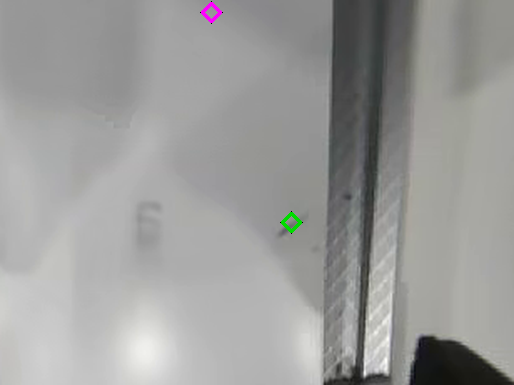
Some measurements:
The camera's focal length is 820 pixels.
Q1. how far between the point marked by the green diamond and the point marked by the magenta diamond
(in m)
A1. 0.037 m

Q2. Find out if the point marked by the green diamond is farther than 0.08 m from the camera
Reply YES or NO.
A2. YES

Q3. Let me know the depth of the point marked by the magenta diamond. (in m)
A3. 0.132 m

